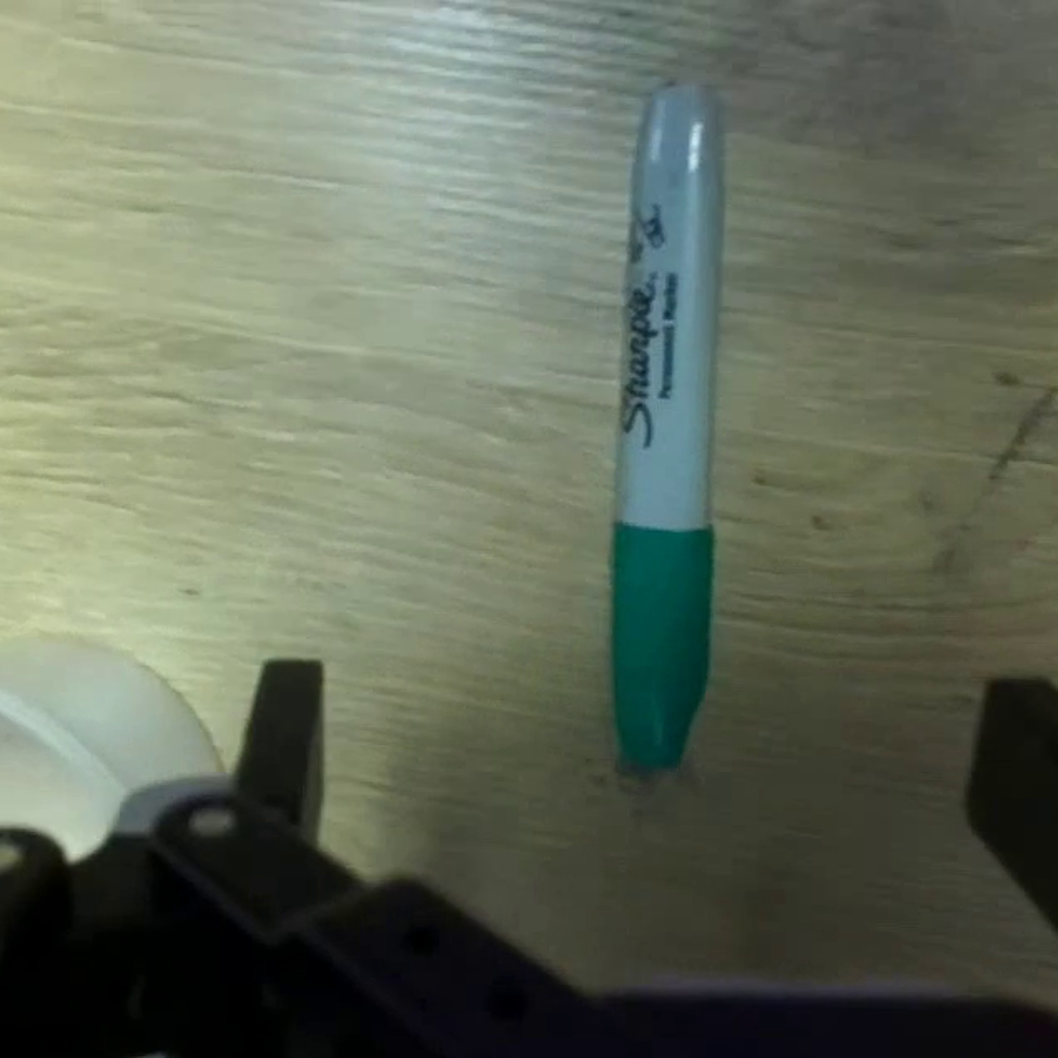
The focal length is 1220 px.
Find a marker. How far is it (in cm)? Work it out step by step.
Location: (677, 172)
Opposite edges: (654, 769), (679, 85)
Size in pixels = sqrt((679 - 654)^2 + (769 - 85)^2) = 684 px
Physical size ≈ 14.1 cm
Depth = focal length * physical size / size in pixels = 1220 * 14.1 / 684 = 25.1 cm
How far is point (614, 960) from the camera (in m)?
0.29
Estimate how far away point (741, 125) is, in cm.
24.5
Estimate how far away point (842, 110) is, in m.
0.24
